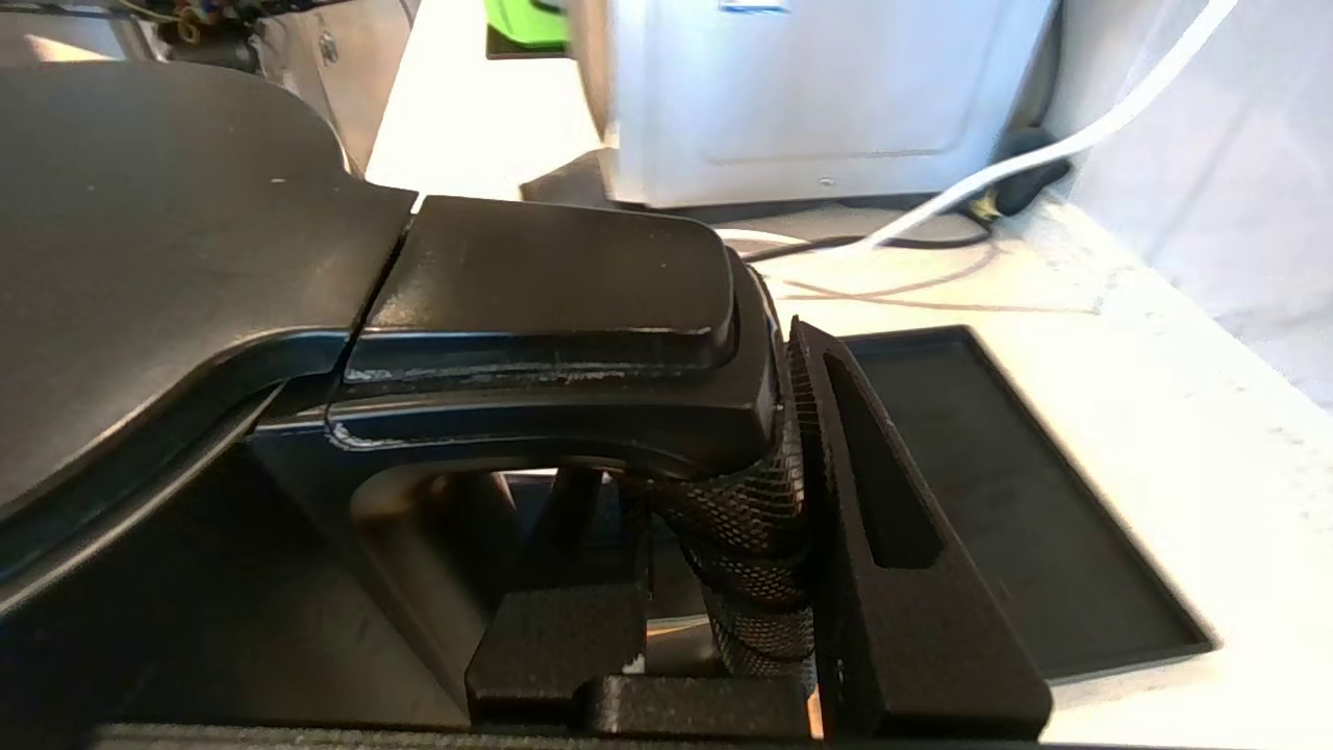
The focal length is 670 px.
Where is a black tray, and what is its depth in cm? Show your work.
Location: (1032, 520)
Endpoints: (875, 335), (1135, 666)
Size in pixels = sqrt((1135 - 875)^2 + (666 - 335)^2) = 421 px
Physical size ≈ 24.7 cm
Depth = focal length * physical size / size in pixels = 670 * 24.7 / 421 = 39.3 cm
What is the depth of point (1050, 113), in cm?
58.0
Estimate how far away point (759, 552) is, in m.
0.094
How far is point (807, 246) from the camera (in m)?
0.574
